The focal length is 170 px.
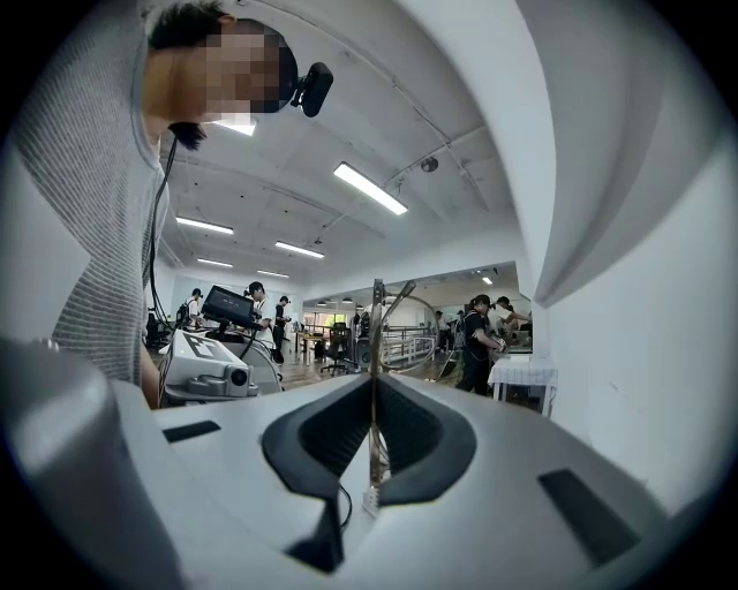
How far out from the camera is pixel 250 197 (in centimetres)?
288.7

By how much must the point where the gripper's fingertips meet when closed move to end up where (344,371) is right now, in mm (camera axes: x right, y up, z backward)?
(-779, -1925, -3884)

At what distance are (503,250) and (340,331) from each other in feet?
12.008

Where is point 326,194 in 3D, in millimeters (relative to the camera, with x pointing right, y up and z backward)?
(-899, 1775, -2855)

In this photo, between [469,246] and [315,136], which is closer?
[315,136]

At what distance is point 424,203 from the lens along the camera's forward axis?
288.7cm

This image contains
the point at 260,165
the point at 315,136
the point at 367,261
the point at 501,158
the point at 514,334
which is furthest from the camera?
the point at 367,261

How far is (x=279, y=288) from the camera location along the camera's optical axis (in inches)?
207.11

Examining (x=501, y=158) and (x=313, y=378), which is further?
(x=313, y=378)

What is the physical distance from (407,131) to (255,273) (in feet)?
18.775

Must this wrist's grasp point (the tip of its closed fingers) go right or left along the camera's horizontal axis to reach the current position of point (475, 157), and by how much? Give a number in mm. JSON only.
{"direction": "right", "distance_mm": 1192}

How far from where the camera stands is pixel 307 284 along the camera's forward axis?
219.83 inches

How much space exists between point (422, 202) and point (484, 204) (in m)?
1.088

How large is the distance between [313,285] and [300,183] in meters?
3.489

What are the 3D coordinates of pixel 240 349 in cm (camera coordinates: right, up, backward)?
(-28.8, -12.4, -30.2)

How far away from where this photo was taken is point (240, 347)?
304 millimetres

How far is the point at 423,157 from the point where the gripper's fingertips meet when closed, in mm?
2364

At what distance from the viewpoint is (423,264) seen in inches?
139.75

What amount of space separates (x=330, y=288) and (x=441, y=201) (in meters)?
4.157

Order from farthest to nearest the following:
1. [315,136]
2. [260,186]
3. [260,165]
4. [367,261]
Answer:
[367,261]
[260,186]
[260,165]
[315,136]

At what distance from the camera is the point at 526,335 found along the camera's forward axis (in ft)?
9.178

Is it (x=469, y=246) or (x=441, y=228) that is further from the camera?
(x=441, y=228)

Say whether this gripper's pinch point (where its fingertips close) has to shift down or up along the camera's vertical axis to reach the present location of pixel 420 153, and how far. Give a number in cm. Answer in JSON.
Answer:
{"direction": "up", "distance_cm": 179.9}

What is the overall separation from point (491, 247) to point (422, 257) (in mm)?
1400

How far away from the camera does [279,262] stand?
17.612 ft

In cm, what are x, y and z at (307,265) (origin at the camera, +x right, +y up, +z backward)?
(-232.0, 86.6, -556.5)

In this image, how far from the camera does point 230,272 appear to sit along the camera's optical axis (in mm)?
4705
